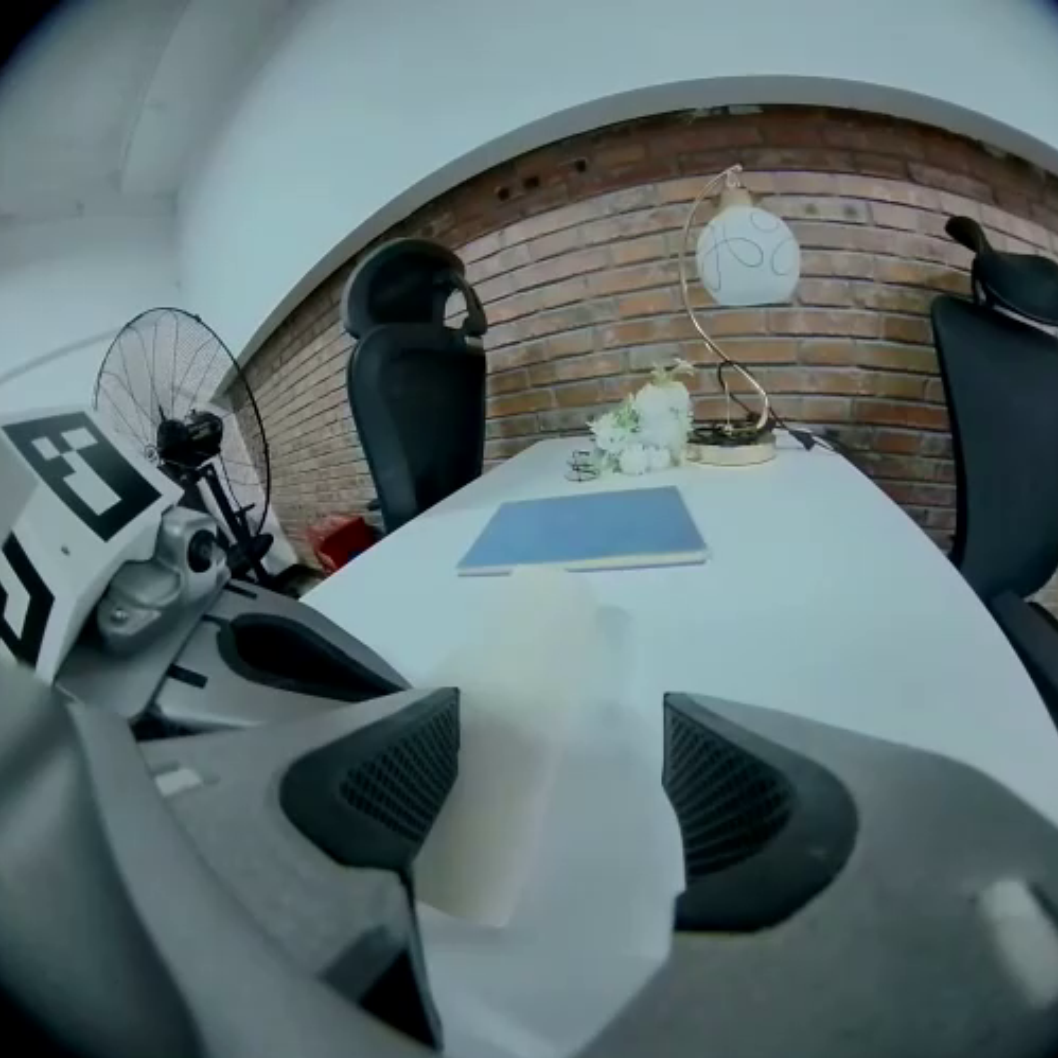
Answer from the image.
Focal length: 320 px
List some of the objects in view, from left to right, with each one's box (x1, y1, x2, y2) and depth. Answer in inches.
- red box: [305, 515, 375, 572]; 47.1 in
- black office chair: [341, 240, 488, 532]; 16.0 in
- blue folder: [458, 486, 708, 575]; 11.4 in
- white flower bouquet: [589, 360, 693, 475]; 16.5 in

